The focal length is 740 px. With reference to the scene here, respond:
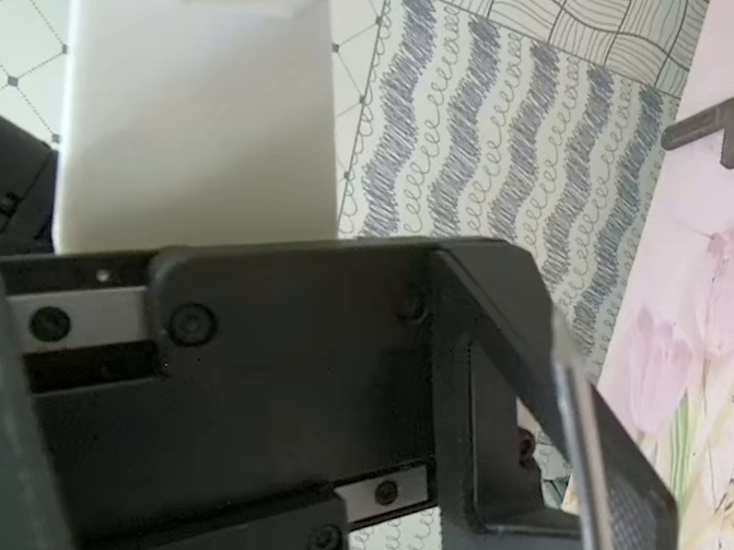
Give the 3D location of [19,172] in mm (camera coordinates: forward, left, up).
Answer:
(212, 76, 21)

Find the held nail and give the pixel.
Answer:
(589, 538)

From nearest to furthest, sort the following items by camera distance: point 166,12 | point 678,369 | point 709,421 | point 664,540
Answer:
point 664,540, point 166,12, point 709,421, point 678,369

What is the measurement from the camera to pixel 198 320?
14.9cm

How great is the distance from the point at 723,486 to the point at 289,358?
41.6cm

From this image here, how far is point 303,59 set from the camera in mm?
148

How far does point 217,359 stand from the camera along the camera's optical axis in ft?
0.491

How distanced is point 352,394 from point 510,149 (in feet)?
1.751

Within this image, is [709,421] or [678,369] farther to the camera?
[678,369]

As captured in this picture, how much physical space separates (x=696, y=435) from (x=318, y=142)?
1.458ft

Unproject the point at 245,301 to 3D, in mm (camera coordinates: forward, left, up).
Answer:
(149, 20, -5)

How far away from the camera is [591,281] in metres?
0.703

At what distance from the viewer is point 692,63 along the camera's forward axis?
0.658 meters

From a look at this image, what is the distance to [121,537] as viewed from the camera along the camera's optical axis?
15.2 centimetres

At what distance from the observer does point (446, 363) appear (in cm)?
15.9

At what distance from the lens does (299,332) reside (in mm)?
154

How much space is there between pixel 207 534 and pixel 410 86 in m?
0.535
